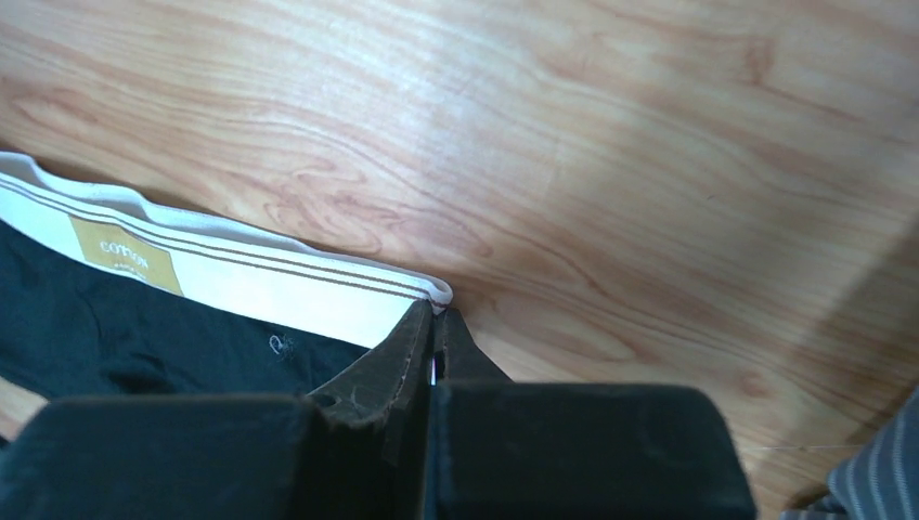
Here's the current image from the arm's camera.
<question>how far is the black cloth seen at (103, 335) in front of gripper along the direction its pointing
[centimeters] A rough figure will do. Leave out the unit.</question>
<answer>4</answer>
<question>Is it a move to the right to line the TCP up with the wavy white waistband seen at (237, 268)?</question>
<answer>Nope</answer>
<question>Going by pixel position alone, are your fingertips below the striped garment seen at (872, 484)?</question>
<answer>Nope</answer>
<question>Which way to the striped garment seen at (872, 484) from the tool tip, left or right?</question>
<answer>right</answer>
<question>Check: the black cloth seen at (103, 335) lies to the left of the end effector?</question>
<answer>Yep</answer>
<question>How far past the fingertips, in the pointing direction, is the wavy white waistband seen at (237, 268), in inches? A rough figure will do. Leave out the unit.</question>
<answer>1</answer>
